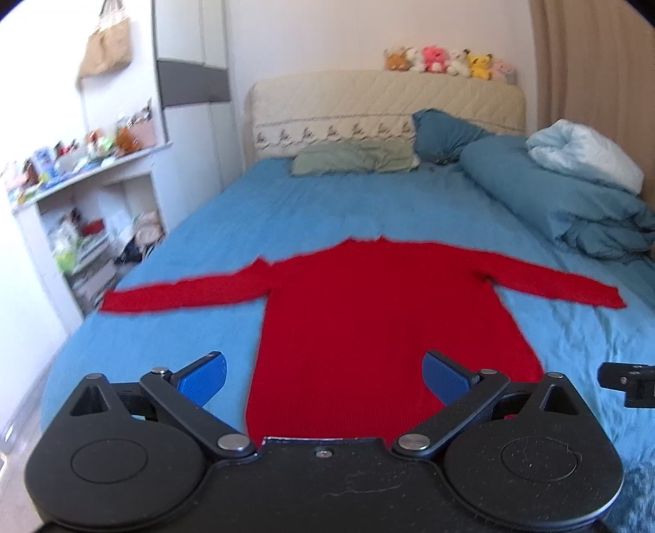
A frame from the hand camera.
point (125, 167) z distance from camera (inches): 38.7
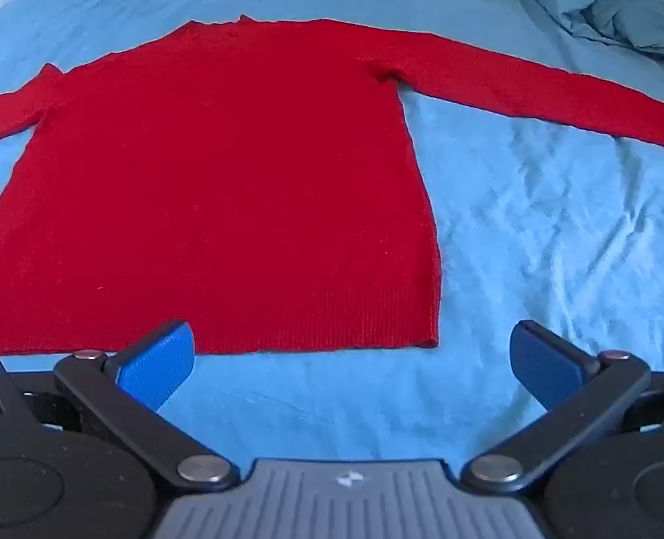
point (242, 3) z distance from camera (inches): 30.5
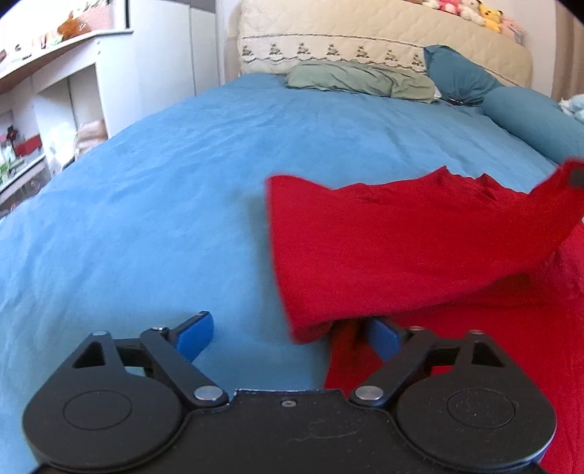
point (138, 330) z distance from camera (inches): 5.3
